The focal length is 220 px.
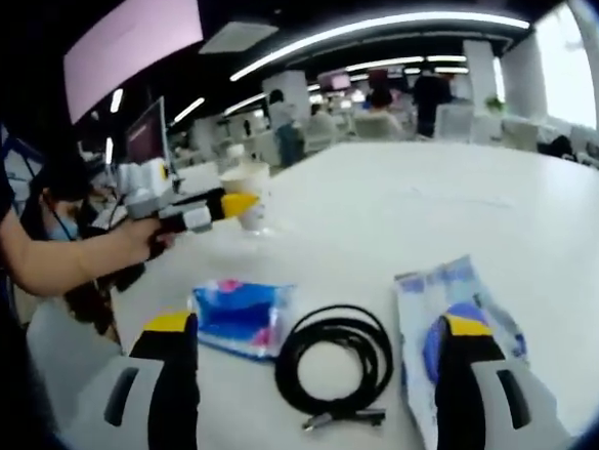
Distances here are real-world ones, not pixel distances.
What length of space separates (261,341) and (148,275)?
35.8 cm

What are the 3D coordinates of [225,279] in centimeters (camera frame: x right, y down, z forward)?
(-11.9, 8.7, 32.7)

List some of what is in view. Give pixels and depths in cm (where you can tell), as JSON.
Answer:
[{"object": "pale blue pouch", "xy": [416, 304], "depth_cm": 18.9}, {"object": "coiled black cable", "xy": [334, 358]}]

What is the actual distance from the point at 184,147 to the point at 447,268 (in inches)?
234.34

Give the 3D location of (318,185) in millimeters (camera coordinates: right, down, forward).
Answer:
(54, -112, 598)

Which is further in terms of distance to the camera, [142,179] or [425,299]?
[142,179]

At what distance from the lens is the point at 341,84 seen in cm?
288.1

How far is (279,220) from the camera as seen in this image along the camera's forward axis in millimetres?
462

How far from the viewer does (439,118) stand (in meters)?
1.414

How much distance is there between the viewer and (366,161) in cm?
71.4

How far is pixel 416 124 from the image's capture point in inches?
84.35

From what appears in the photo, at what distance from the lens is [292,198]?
22.08 inches

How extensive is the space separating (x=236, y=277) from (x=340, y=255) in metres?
0.166

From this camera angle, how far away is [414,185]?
18.12 inches

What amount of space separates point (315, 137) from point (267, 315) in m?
3.016

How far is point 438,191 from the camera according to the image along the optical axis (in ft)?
1.326

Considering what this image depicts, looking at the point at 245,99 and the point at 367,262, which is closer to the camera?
the point at 367,262
